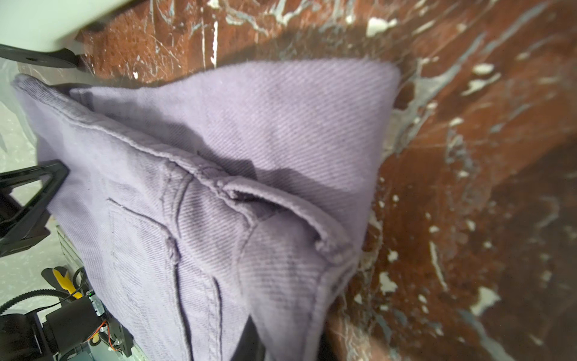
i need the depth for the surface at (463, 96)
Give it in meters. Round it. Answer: 0.06 m from the camera.
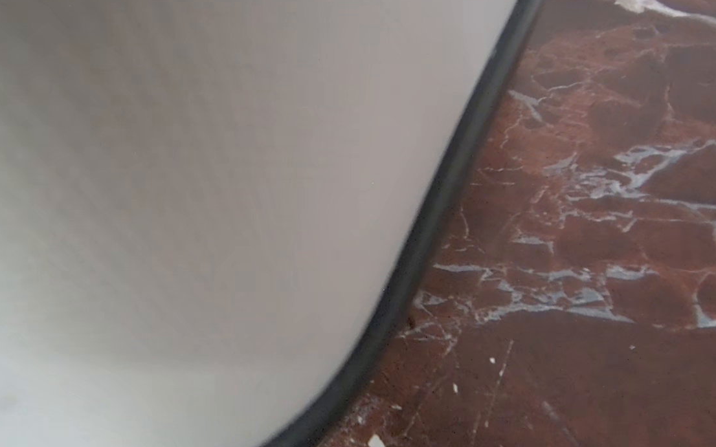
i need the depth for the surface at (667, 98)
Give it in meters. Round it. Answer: 0.28 m from the camera.
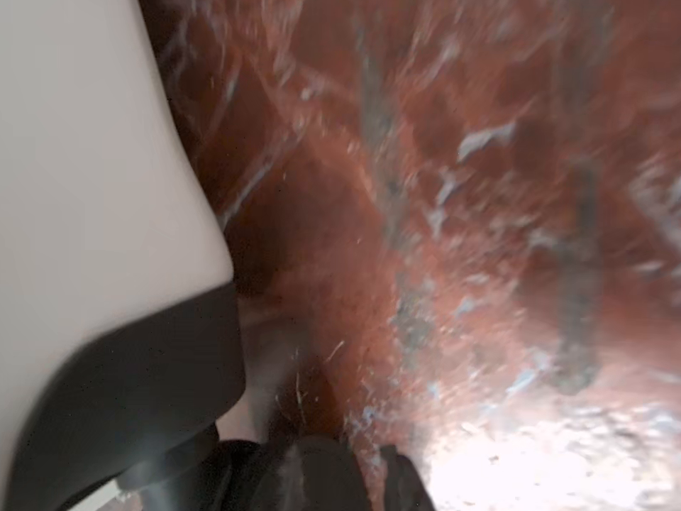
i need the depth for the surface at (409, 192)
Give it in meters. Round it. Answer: 0.13 m from the camera.
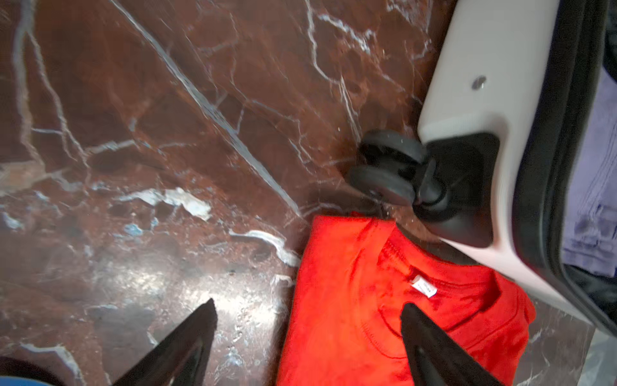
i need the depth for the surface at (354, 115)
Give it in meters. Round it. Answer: 0.20 m from the camera.
